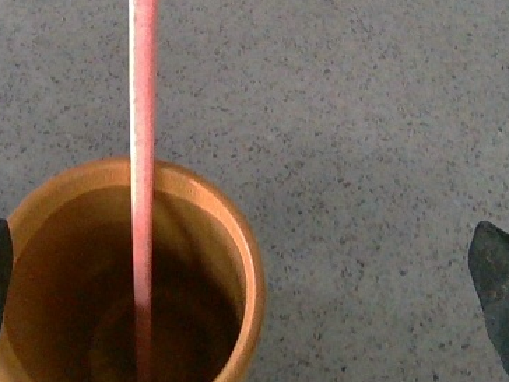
For the jaws to reach the chopstick at <143, 46>, they need to travel 2 cm left, 1 cm up and 6 cm forward.
